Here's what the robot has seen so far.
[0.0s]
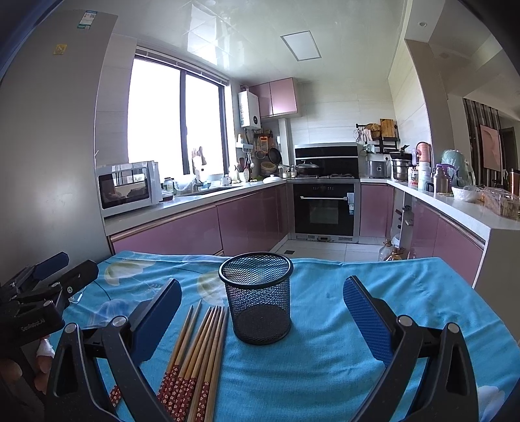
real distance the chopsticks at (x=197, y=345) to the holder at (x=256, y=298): 4.4 in
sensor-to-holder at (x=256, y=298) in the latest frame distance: 7.9 in
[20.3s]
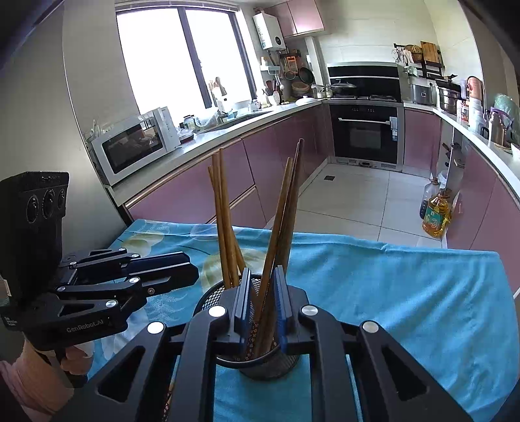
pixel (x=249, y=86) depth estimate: 74.9 in
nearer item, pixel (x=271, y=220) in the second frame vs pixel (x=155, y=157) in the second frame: Pixel (x=155, y=157) in the second frame
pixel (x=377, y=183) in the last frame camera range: 66.8 in
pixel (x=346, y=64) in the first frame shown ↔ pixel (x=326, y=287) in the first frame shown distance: 103.7 in
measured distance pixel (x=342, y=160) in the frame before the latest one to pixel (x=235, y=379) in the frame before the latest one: 105.3 in
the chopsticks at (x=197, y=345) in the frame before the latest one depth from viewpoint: 8.4 in
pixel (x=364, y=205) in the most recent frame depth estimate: 59.2 in
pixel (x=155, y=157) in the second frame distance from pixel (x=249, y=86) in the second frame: 67.4 in
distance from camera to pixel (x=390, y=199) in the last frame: 57.4 in
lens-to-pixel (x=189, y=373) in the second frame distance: 1.8 in
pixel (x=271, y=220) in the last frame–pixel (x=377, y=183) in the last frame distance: 45.6 in
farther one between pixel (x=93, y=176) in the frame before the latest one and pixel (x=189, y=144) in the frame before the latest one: Pixel (x=189, y=144) in the frame before the latest one
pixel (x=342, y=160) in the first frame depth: 93.8 in
